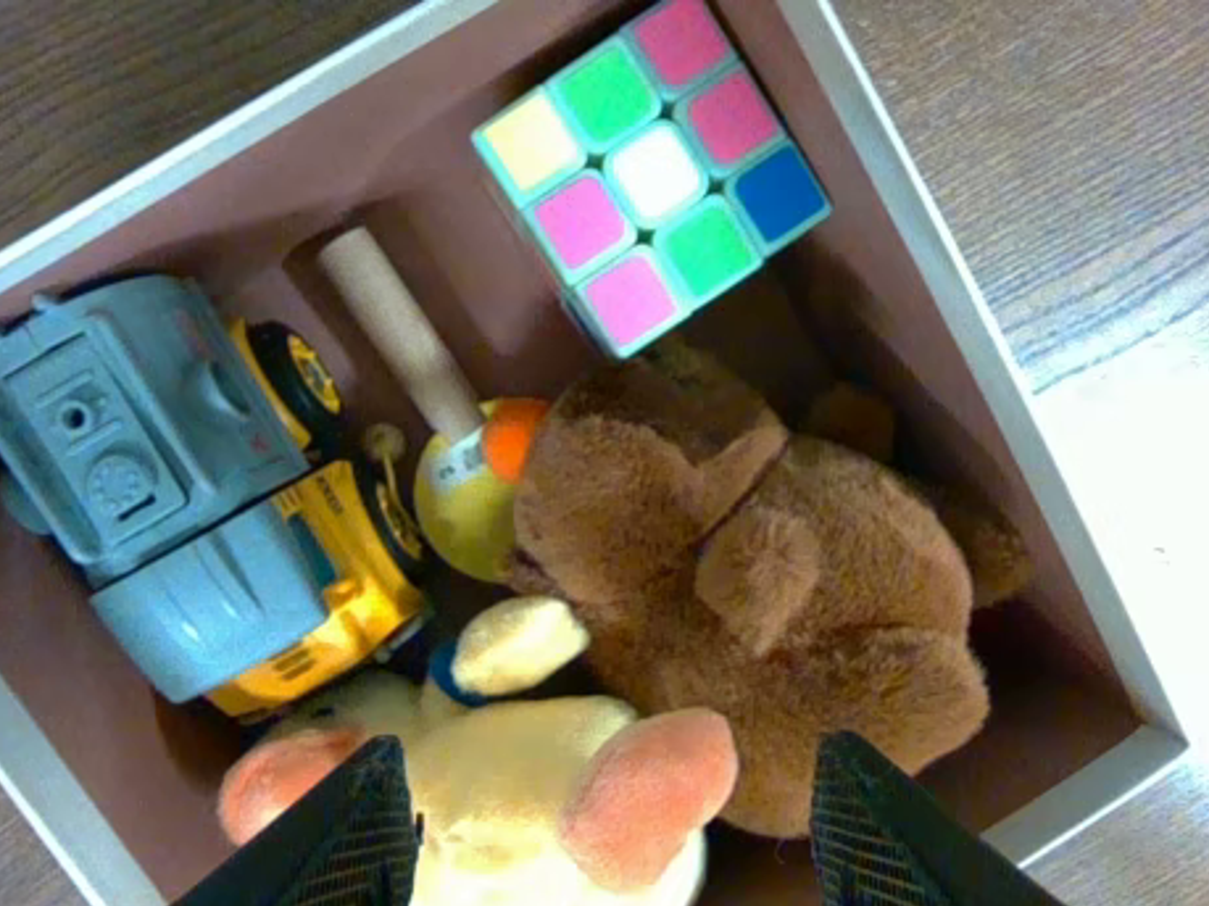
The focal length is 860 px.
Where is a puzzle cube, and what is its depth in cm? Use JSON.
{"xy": [651, 172], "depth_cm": 18.0}
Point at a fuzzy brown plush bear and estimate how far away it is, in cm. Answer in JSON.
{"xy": [757, 564], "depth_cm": 16.5}
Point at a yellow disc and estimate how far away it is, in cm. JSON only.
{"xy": [464, 499], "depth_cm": 22.2}
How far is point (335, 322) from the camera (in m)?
0.229
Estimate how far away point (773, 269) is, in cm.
23.8
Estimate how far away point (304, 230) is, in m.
0.209
